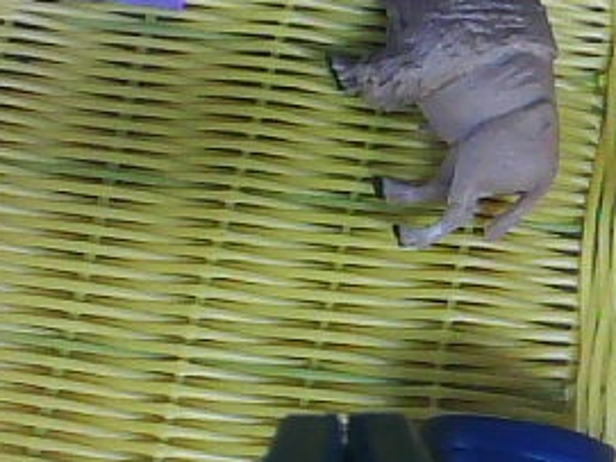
1. Please estimate how far the point at column 248, row 447 lies from the point at column 376, row 215.
(a) 30 mm
(b) 74 mm
(c) 47 mm
(d) 19 mm
(b)
2. Find the depth of the point at column 419, row 46.
(a) 301 mm
(b) 459 mm
(a)
3. Less than 200 mm between the lens and the point at column 117, row 342?
(a) Yes
(b) No
(b)
4. Kindly provide the distance between the point at column 117, row 342 and the point at column 419, row 46.
(a) 13 mm
(b) 56 mm
(c) 27 mm
(d) 115 mm
(d)
5. Let me check the distance from the point at column 17, row 85 to the point at column 344, row 151.
(a) 32 mm
(b) 165 mm
(c) 56 mm
(d) 96 mm
(d)
